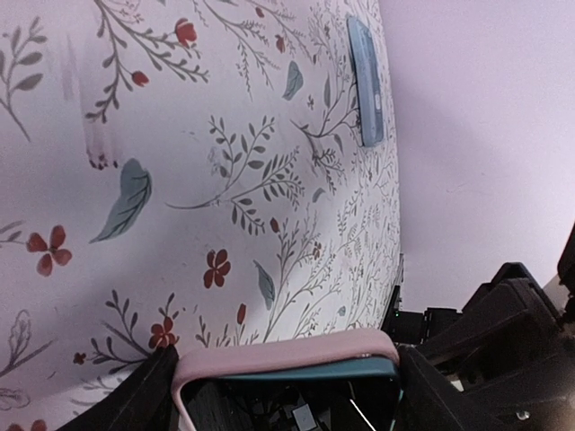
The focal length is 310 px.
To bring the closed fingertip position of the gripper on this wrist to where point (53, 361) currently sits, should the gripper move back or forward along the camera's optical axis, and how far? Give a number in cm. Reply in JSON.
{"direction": "back", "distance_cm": 3.5}

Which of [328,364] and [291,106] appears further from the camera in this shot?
[291,106]

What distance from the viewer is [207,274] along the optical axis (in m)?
0.115

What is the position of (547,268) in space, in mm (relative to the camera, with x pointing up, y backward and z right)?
(-134, -532, 621)

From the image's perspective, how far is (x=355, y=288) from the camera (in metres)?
0.311

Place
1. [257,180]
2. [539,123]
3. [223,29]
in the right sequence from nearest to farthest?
[223,29] < [257,180] < [539,123]

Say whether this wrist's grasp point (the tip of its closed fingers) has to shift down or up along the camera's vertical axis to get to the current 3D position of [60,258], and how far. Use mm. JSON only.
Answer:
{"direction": "up", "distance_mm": 40}

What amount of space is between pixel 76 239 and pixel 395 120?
24.78 inches

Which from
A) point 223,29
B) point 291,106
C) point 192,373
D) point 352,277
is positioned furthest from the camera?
point 352,277

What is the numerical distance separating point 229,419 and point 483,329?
11.1 centimetres

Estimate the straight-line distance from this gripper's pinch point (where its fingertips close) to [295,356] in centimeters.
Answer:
1.8

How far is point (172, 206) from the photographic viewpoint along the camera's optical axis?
0.099 metres

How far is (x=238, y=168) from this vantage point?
5.17 inches

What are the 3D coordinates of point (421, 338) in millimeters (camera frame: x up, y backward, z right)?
(-221, -463, 237)

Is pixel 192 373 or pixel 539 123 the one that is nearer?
pixel 192 373

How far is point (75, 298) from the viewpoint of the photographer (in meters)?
0.067

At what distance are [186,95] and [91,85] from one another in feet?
0.126

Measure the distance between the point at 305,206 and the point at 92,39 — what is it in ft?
0.502

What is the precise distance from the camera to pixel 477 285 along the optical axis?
24.78 inches

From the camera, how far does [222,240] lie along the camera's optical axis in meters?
0.123

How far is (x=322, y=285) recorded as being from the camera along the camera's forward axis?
224mm

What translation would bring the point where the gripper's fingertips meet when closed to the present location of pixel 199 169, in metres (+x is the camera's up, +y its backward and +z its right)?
(0.067, -0.017, -0.032)

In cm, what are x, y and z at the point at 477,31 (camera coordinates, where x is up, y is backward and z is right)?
(36.1, -45.9, 38.7)

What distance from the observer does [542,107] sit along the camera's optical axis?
17.49 inches

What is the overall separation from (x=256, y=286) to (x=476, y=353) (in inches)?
4.78

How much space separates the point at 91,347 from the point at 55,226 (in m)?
0.036
